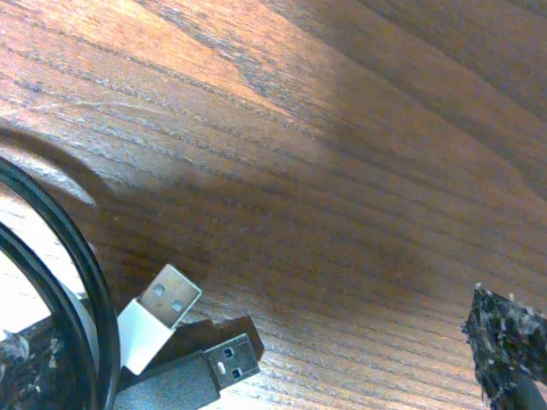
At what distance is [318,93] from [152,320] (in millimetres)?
72

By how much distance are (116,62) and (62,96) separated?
1.6cm

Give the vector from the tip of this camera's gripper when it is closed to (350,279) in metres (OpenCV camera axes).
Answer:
(0.022, -0.013, 0.009)

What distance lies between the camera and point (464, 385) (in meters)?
0.112

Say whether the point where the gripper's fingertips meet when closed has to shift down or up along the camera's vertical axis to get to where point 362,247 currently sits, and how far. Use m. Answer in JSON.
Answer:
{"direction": "up", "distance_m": 0.023}

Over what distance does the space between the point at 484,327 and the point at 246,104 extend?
0.264ft

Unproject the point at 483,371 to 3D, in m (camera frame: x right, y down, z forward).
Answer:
(0.051, 0.041, 0.089)

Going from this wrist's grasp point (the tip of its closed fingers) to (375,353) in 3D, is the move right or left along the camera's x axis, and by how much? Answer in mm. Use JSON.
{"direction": "right", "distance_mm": 30}

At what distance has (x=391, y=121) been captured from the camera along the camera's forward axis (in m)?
0.100

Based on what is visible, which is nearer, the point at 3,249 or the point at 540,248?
the point at 3,249

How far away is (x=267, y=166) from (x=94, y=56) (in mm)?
50

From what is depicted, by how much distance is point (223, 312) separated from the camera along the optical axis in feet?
0.332

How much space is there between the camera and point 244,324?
0.335 ft

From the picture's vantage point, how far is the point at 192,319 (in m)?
0.100

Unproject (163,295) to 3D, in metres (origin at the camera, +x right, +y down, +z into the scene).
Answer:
(-0.028, 0.023, 0.094)

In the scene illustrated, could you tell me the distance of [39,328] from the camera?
0.245 feet

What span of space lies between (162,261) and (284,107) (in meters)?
0.051

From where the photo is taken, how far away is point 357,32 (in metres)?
0.096

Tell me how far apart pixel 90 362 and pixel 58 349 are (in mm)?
13

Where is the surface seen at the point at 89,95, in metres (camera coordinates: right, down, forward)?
(-0.045, -0.027, 0.091)

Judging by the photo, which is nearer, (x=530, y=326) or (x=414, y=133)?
(x=530, y=326)

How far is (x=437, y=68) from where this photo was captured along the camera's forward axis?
99 millimetres

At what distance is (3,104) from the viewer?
89 millimetres

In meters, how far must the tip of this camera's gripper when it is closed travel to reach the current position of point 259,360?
0.014

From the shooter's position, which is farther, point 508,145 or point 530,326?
point 508,145
